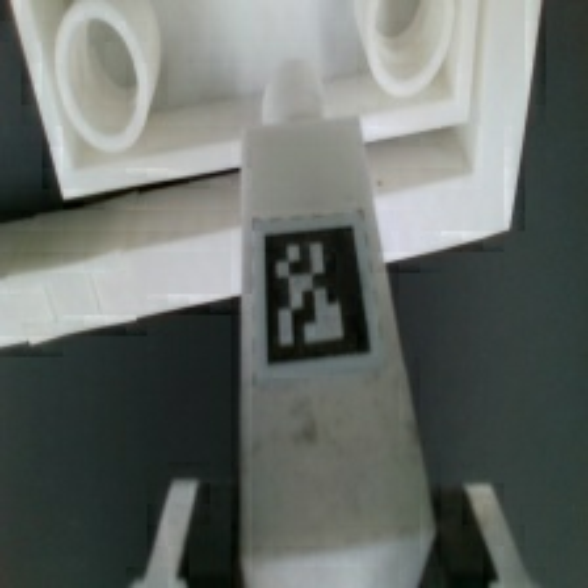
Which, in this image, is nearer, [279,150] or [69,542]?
[279,150]

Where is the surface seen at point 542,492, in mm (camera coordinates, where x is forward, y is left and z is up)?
(303, -177, -83)

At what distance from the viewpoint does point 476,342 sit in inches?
9.82

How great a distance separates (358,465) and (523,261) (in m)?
0.20

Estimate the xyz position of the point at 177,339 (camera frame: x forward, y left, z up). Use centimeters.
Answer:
(23.4, 6.8, -1.6)

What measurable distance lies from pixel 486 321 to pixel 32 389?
0.27 m

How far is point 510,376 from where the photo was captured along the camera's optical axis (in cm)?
26.0

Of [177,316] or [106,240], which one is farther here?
[177,316]

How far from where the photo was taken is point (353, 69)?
0.18 metres

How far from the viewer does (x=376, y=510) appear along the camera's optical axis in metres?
0.07

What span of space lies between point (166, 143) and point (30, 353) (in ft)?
0.42

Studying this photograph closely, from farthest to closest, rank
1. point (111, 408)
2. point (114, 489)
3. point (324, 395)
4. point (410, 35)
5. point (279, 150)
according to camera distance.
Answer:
point (114, 489), point (111, 408), point (410, 35), point (279, 150), point (324, 395)

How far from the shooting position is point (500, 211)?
18.5cm

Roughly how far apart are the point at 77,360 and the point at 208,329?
75 mm

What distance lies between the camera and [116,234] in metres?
0.19

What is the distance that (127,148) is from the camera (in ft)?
0.55

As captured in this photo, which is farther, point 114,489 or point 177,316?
point 114,489

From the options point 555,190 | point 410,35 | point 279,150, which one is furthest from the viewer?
point 555,190

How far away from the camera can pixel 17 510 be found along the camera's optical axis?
0.898ft

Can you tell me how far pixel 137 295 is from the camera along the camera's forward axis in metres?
0.19

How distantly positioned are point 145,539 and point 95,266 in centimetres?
15.1

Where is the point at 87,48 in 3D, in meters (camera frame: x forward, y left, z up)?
(0.169, 0.085, 0.055)
